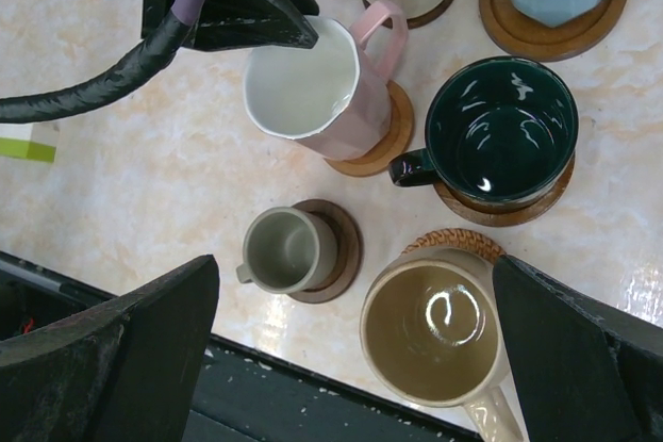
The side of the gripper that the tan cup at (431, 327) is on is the right.
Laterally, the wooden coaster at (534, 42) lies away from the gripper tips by 134 mm to the right.
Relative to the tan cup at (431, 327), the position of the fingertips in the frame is higher.
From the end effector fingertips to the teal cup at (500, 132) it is 231 mm.
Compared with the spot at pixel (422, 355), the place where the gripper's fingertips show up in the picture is higher.
